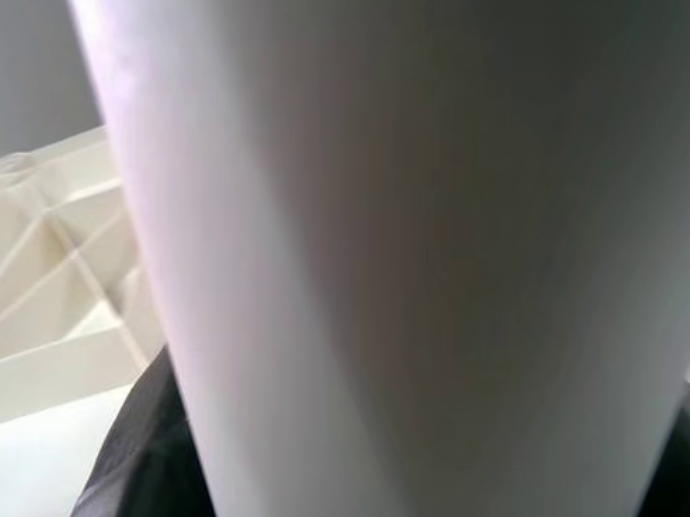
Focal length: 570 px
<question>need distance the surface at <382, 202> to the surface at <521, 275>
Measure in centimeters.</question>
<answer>1.4</answer>
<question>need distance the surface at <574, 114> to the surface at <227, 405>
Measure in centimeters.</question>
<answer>4.1</answer>
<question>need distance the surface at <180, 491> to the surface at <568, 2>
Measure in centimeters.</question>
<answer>6.0</answer>
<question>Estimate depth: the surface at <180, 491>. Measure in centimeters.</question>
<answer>6.3</answer>
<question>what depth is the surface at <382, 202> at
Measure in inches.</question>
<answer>1.8</answer>
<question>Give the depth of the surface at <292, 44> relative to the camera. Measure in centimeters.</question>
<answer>4.0</answer>
